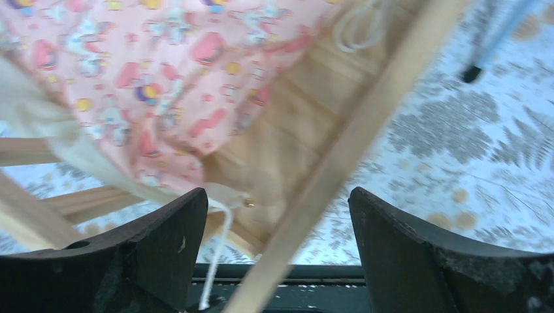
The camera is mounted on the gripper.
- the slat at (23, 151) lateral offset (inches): left by 10
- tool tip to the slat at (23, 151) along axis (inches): 4
